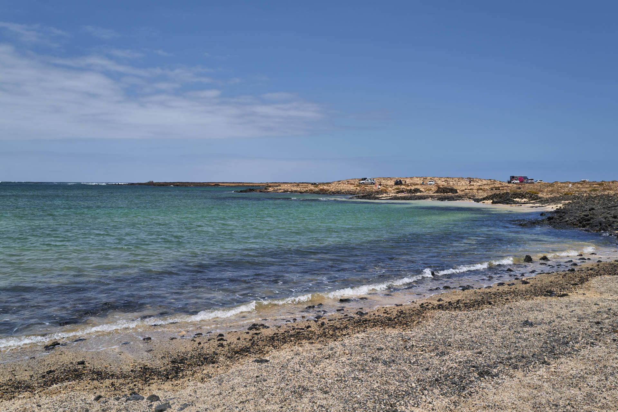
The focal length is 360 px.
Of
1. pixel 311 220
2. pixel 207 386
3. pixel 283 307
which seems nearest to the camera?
pixel 207 386

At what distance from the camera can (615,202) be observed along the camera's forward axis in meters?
35.8

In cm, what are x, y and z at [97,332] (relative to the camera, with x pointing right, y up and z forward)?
(-496, -297, 855)

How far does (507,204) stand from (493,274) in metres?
48.0

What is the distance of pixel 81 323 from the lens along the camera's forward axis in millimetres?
9055

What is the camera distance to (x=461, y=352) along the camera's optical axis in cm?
683

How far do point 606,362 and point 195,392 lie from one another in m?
6.91

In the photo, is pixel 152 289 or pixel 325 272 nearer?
pixel 152 289

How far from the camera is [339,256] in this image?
1805 centimetres

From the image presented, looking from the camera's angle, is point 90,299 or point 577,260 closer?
point 90,299

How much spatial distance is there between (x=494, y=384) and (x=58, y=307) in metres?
10.9

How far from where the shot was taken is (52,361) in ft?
22.9

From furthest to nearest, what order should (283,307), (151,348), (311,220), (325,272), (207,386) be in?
(311,220) > (325,272) > (283,307) > (151,348) > (207,386)

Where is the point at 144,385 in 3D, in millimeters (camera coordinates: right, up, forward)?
(-2709, -2956, 6000)

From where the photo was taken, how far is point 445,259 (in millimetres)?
17500

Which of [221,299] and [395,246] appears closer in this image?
[221,299]

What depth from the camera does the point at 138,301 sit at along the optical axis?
1086cm

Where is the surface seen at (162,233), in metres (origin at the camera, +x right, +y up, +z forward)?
(-10.18, -1.92, 25.20)

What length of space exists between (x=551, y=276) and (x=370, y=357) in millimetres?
9973

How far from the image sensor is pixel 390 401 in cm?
526

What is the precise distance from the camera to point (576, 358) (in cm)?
644

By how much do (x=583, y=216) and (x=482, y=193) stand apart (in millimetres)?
52246

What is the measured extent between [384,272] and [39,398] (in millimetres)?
11627
